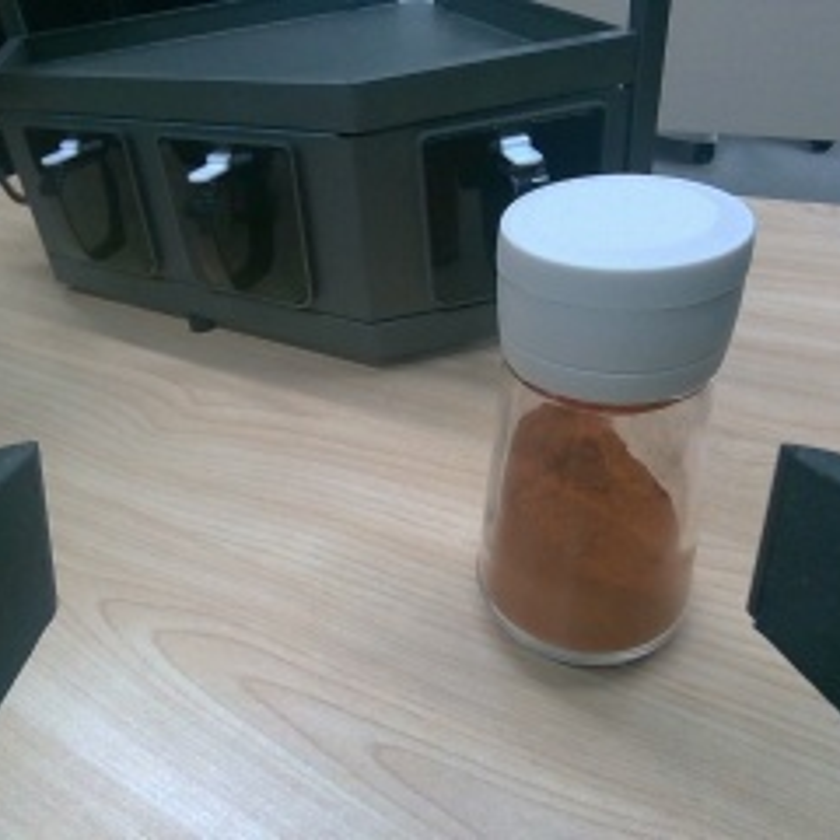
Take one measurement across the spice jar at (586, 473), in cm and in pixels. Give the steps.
Actual size ~ 13.3 cm
Edge pixels: (556, 657), (636, 177)
Apparent size = sqrt((636 - 556)**2 + (657 - 177)**2) = 487 px
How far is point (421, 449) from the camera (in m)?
0.32
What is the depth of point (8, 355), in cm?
43.7
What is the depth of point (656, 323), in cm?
16.0
